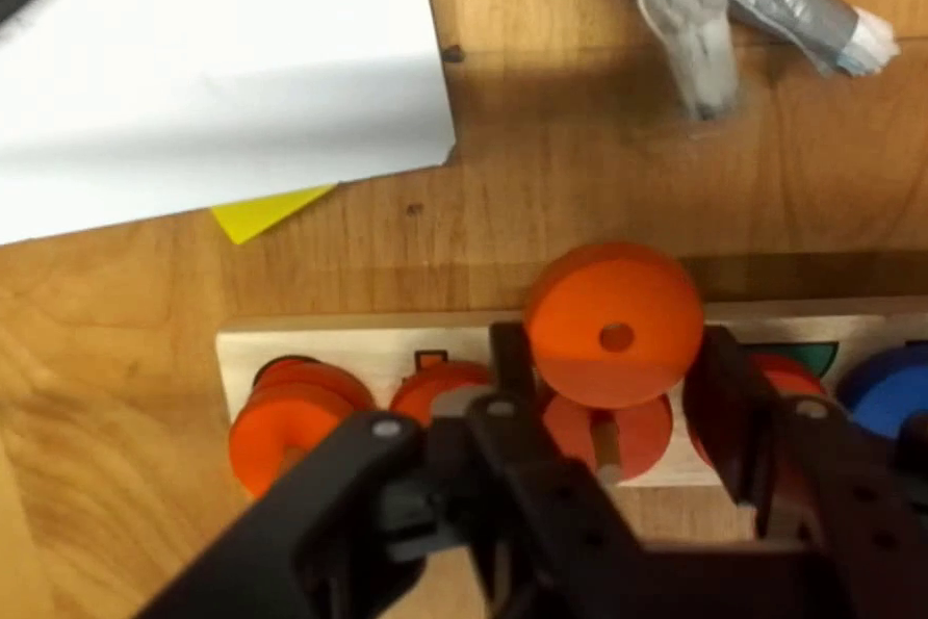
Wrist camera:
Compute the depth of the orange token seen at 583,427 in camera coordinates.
About 176 mm from the camera.
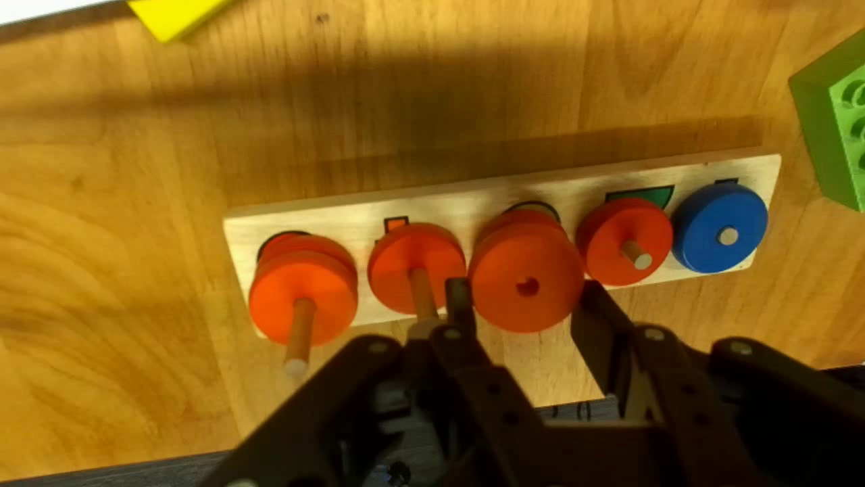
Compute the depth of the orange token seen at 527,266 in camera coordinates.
About 157 mm from the camera.
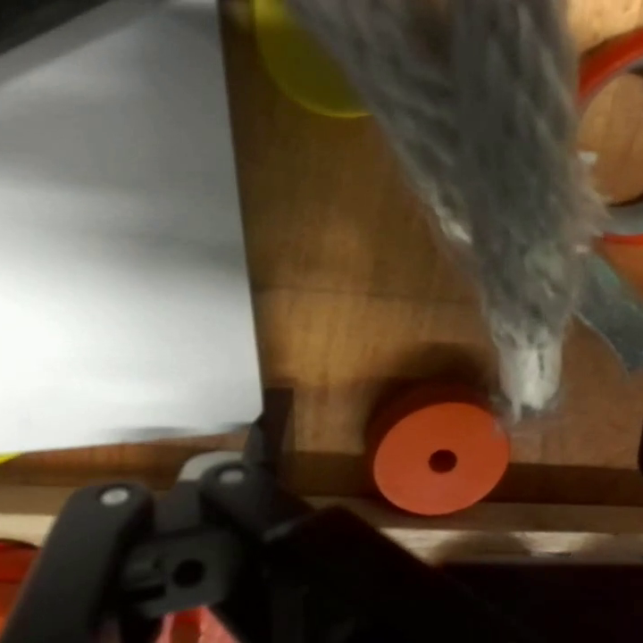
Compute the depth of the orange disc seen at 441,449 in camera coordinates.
About 167 mm from the camera.
